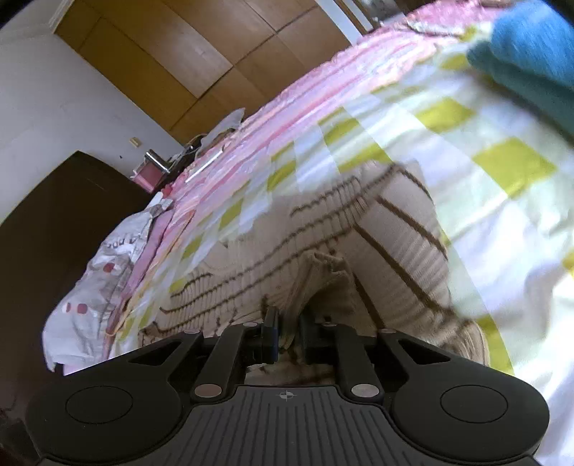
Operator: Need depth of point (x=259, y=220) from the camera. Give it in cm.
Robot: About 31.7 centimetres
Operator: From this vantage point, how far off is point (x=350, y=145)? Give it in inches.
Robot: About 11.9 inches
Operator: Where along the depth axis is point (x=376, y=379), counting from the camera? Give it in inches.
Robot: About 2.4 inches
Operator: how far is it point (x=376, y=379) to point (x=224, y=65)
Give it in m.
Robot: About 2.293 metres
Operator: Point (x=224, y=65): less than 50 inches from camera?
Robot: No
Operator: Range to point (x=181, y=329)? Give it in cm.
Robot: About 29.9 centimetres
